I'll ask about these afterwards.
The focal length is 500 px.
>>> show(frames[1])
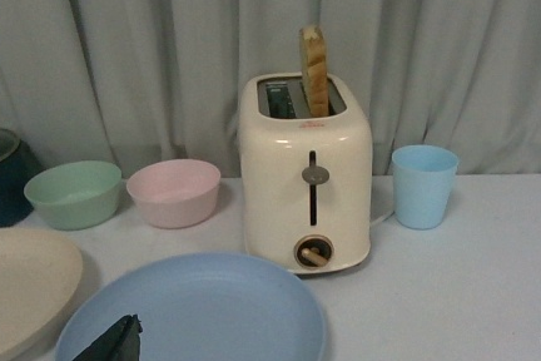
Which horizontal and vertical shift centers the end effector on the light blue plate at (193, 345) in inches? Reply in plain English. Jog 3.4 inches left and 10.1 inches down.
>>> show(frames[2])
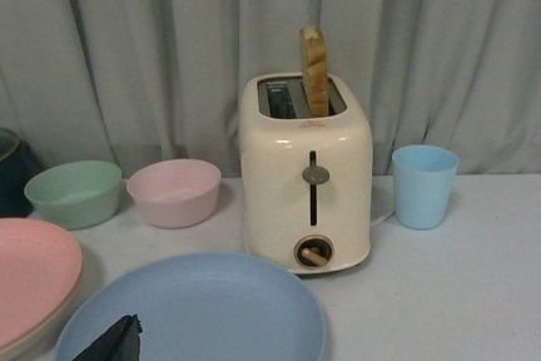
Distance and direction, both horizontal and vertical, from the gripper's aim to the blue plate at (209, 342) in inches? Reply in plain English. I'd say 2.9 inches left and 10.1 inches down.
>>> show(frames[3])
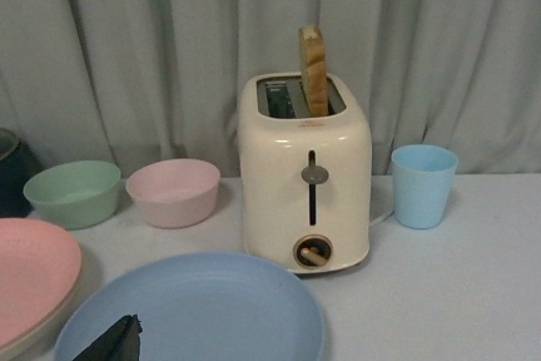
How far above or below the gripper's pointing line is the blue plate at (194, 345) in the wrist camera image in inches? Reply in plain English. It's 10.1 inches down.
